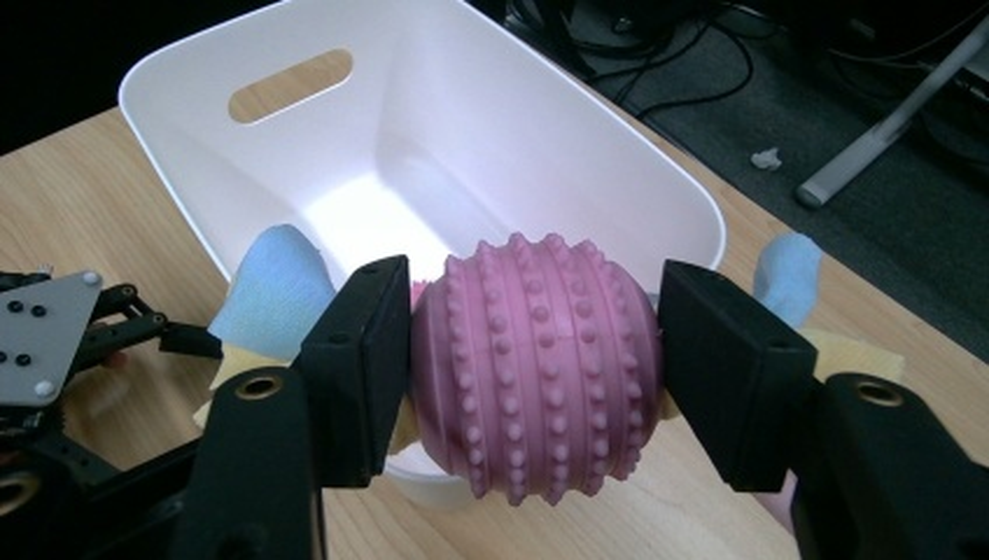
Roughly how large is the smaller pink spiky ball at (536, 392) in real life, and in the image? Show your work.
Real size ≈ 4.8 cm
Edges: (536, 243), (536, 493)
Apparent size = 493 − 243 = 250 px
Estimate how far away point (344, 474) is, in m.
0.074
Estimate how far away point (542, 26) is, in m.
1.476
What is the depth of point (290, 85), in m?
0.450
